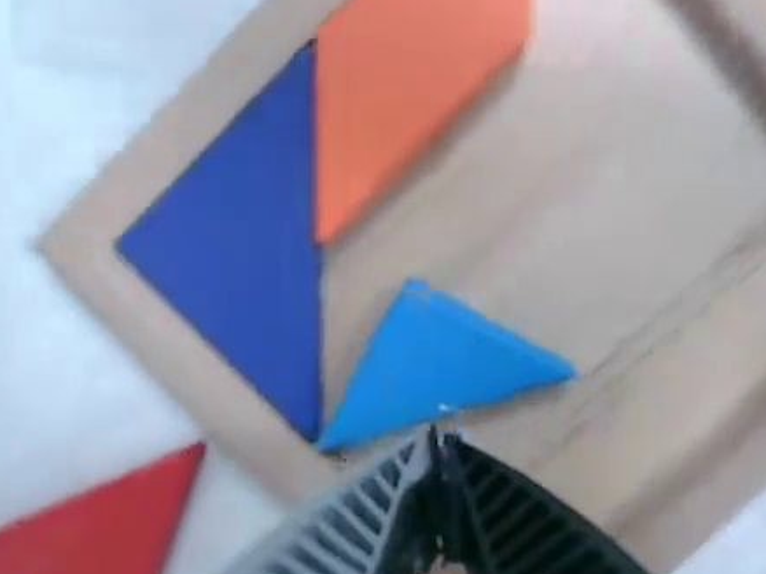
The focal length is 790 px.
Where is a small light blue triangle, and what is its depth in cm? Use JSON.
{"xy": [443, 357], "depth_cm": 14.1}
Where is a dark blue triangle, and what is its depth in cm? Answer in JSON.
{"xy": [240, 249], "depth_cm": 13.7}
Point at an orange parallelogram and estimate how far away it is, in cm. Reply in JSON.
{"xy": [415, 37], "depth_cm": 13.0}
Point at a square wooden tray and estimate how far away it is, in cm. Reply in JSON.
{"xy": [747, 48], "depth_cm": 13.7}
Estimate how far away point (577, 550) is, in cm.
9.9
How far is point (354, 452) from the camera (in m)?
0.147
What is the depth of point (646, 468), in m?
0.148
